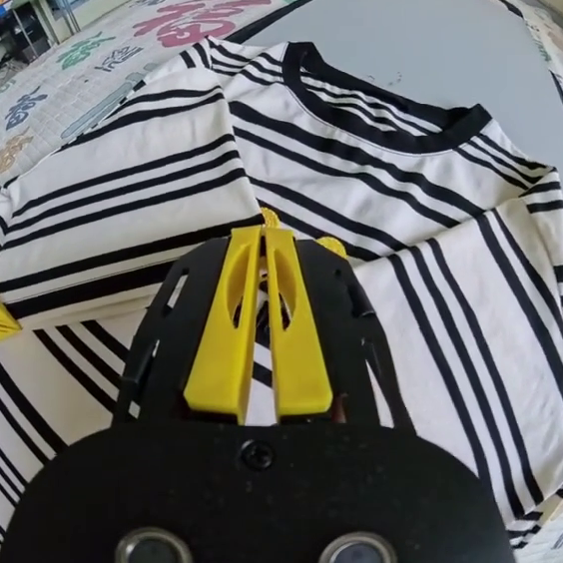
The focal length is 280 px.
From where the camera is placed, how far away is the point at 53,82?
1.153ft

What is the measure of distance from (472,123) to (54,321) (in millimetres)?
527

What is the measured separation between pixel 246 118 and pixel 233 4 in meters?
0.473

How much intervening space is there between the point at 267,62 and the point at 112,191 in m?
0.268

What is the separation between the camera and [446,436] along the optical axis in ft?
0.653

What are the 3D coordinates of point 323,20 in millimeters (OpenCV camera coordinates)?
(94, -483, 379)

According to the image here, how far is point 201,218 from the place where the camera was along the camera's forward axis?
0.254 m

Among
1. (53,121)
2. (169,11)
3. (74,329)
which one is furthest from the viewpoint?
(169,11)

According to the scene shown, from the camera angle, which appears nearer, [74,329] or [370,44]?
[74,329]

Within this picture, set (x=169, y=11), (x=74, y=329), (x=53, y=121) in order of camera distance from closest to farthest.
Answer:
(x=74, y=329) < (x=53, y=121) < (x=169, y=11)

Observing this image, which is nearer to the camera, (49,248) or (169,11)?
(49,248)

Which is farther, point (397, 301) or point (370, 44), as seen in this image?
point (370, 44)

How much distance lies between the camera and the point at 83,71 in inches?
14.03

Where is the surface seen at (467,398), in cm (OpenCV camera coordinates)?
(15.9, 10.5, 20.5)

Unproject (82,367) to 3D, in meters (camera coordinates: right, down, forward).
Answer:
(-0.171, 0.083, 0.205)

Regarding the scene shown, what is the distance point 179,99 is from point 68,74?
35.7 centimetres

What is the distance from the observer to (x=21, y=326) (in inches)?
8.30

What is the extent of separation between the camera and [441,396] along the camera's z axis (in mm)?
208

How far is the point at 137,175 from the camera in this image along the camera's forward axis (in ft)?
0.872

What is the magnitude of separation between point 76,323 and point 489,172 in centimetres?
47.2

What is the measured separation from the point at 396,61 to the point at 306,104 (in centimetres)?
21.5

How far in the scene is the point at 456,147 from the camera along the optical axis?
0.274 meters

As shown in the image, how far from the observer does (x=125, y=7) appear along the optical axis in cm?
46.6
